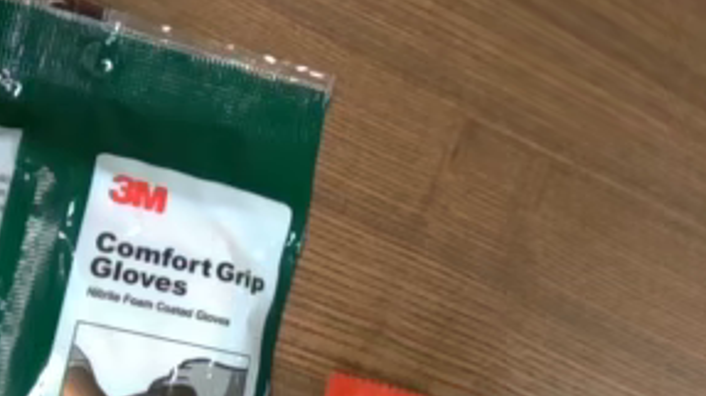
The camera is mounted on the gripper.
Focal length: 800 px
When you look at this photo, can you tell me which of the two, the spot at pixel [522, 141] or the spot at pixel [269, 180], is positioned farther away from the camera that took it? Return JSON.
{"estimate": "spot at pixel [522, 141]"}
When you look at this photo, can you tell me which of the two, the spot at pixel [704, 352] or the spot at pixel [153, 89], is positioned farther away from the camera that took it? Return JSON.
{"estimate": "spot at pixel [704, 352]"}
When you look at this photo, can you tell me which of the two, the spot at pixel [672, 375] or the spot at pixel [345, 274], is positioned farther away from the camera that took it? Return JSON.
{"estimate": "spot at pixel [672, 375]"}
Tell me the distance from the viewpoint to the spot at pixel [505, 158]. (Unit: millimetres) Roughly is fine. Return JSON.
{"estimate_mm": 282}
The spot at pixel [153, 89] and the spot at pixel [269, 180]: distance? (Unit: millimetres) Roughly is fine. Return JSON.
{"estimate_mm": 43}
